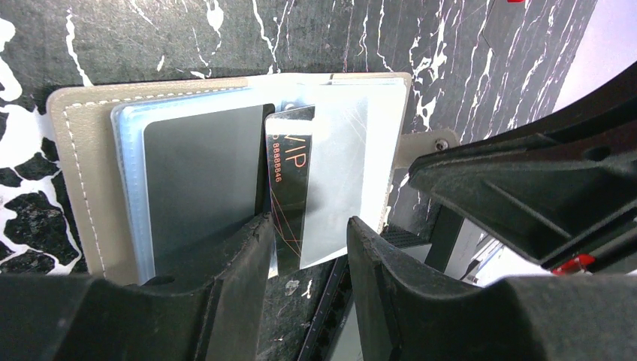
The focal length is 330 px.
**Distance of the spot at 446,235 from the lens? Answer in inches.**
13.1

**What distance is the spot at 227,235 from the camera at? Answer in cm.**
13.2

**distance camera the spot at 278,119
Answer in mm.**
125

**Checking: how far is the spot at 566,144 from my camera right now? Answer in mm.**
145

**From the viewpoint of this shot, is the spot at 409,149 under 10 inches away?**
Yes.

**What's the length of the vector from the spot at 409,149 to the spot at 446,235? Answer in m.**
0.180

